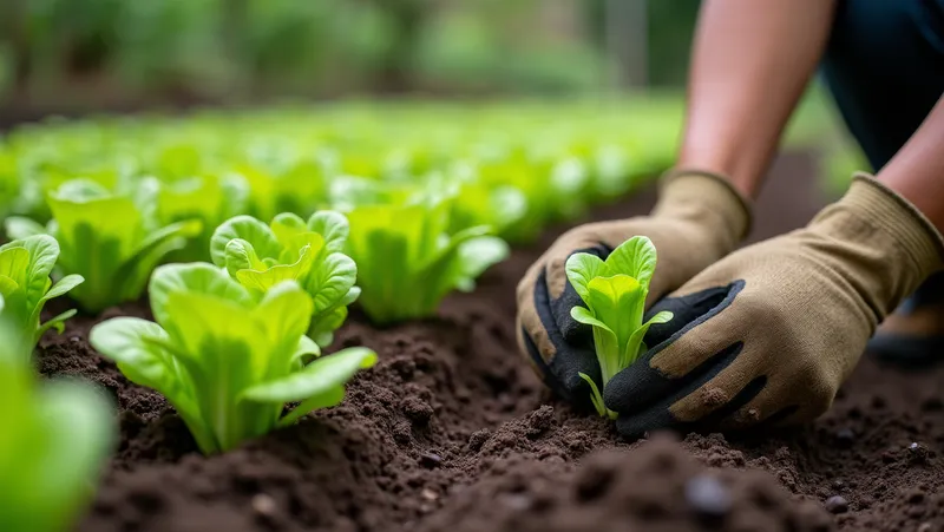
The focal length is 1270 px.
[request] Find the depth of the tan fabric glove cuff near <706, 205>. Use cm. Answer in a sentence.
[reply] I'd say 91.9 centimeters.
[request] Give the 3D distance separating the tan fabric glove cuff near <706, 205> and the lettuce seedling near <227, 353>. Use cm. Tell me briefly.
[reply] Roughly 42.0 centimeters.
